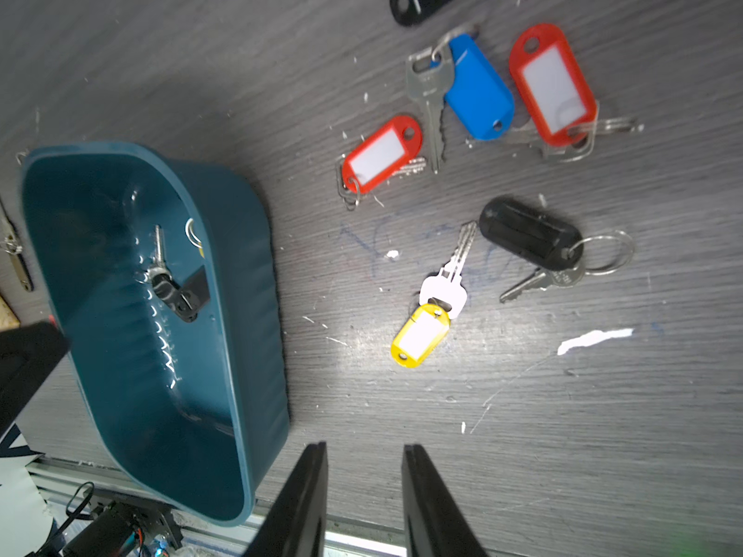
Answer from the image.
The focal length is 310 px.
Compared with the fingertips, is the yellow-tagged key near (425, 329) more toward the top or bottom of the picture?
top

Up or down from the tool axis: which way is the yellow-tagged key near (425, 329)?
down

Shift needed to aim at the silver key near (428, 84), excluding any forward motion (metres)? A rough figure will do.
right: 0.03, up: 0.10

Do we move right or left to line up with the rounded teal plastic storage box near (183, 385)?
left

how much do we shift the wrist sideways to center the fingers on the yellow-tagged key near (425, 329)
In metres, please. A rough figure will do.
right: 0.03

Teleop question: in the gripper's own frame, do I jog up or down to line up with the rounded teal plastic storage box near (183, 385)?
down

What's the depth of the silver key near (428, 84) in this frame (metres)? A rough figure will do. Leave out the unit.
0.15

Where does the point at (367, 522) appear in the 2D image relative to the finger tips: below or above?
below

